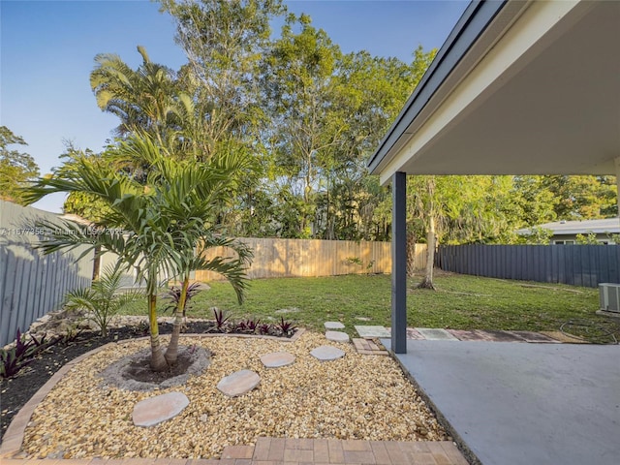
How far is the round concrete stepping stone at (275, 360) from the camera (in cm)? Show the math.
Edge pixels: (260, 361), (295, 358)
True size ≈ 35.8 cm
Size in the image = √((295 - 260)² + (361 - 358)²) = 35 px
Focal length ≈ 270 px
Depth = focal length × true size / size in the image = 270 × 35.8 / 35 = 276.2 cm
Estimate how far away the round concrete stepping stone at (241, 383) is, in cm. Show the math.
Edge pixels: (220, 391), (258, 374)
True size ≈ 36.0 cm
Size in the image = √((258 - 220)² + (391 - 374)²) = 42 px
Depth = focal length × true size / size in the image = 270 × 36.0 / 42 = 231.4 cm
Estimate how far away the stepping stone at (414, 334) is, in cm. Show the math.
Edge pixels: (407, 338), (425, 338)
True size ≈ 24.1 cm
Size in the image = 425 - 407 = 18 px
Depth = focal length × true size / size in the image = 270 × 24.1 / 18 = 361.5 cm
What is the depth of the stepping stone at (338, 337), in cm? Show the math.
Edge pixels: (325, 335), (349, 337)
True size ≈ 32.2 cm
Size in the image = √((349 - 325)² + (337 - 335)²) = 24 px
Depth = focal length × true size / size in the image = 270 × 32.2 / 24 = 362.2 cm
